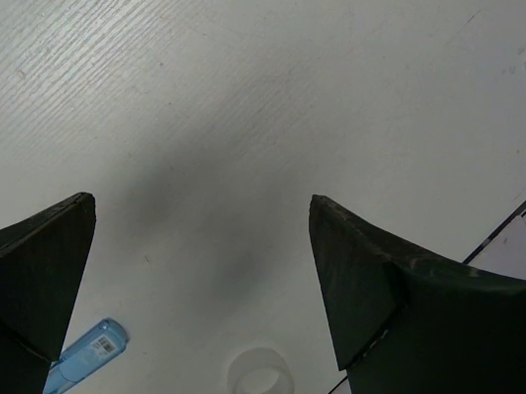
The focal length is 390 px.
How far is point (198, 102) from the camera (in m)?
0.270
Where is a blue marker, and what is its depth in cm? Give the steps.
Location: (105, 341)
Opposite edges: (71, 345), (92, 372)
Apparent size = √((92 - 71)² + (372 - 345)²) = 34 px
Physical size ≈ 2.5 cm
Depth = focal length · physical size / apparent size = 390 · 2.5 / 34 = 28.7 cm
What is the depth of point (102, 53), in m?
0.253
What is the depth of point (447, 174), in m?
0.312
